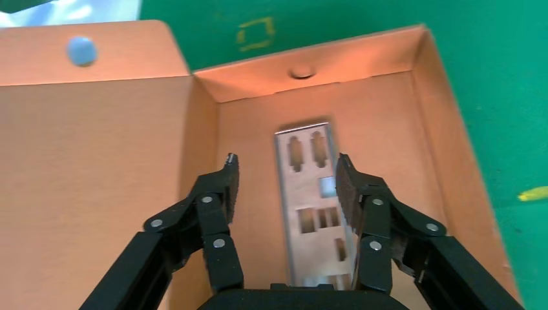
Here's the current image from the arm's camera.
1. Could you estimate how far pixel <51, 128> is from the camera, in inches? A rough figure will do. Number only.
8
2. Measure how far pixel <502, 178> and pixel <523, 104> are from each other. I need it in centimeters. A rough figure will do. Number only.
6
